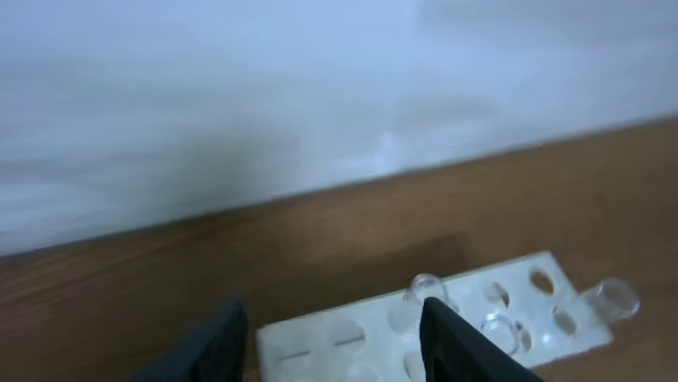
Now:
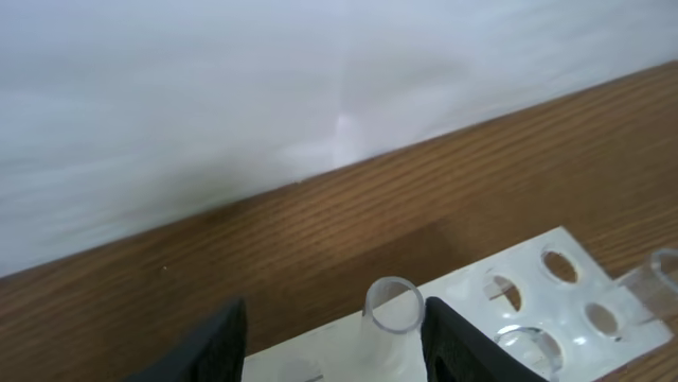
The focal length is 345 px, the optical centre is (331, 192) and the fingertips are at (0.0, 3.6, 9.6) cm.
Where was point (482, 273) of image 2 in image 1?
[484, 278]
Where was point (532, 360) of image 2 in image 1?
[512, 347]
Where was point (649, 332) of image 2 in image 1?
[597, 334]
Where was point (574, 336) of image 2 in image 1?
[543, 332]
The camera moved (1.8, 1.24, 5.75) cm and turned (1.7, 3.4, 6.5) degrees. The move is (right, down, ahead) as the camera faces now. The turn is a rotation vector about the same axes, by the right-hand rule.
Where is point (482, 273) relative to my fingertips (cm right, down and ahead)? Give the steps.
In image 1: (484, 278)
Lens distortion: small
Corrected for the turn = (484, 278) rotated by (-1.7, -3.4, -6.5) degrees = (470, 270)
Shift in x = 470 - 482 = -12 px
Pixels from centre = 470 - 331 = 139 px
Depth = (focal length * move right - pixels from centre * move ahead) / shift = (345 * 1.8 - 139 * 5.75) / (-12) = (621 - 799.25) / (-12) = -178.25 / (-12) = 14.9 cm
Right of the camera = (x - centre x) * depth / focal length = (482 - 331) * 14.9 / 345 = 6.5 cm
Down from the camera = (y - centre y) * depth / focal length = (273 - 192) * 14.9 / 345 = 3.5 cm
Offset = (right, down, depth) - fingertips = (6.5, 3.5, 14.9) - (0.0, 3.6, 9.6) = (6.5, -0.1, 5.3) cm
Is that point where the fingertips would close? no
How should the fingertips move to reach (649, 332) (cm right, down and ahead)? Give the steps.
In image 1: (597, 334)
Lens distortion: small
Corrected for the turn = (597, 334) rotated by (-1.7, -3.4, -6.5) degrees = (583, 311)
Shift in x = 583 - 649 = -66 px
Pixels from centre = 583 - 331 = 252 px
Depth = (focal length * move right - pixels from centre * move ahead) / shift = (345 * 1.8 - 252 * 5.75) / (-66) = (621 - 1449) / (-66) = -828 / (-66) = 12.5 cm
Right of the camera ~ 11.7 cm
Down from the camera ~ 5.2 cm
Offset = (right, down, depth) - fingertips = (11.7, 5.2, 12.5) - (0.0, 3.6, 9.6) = (11.7, 1.6, 2.9) cm
Is that point where the fingertips would close? no
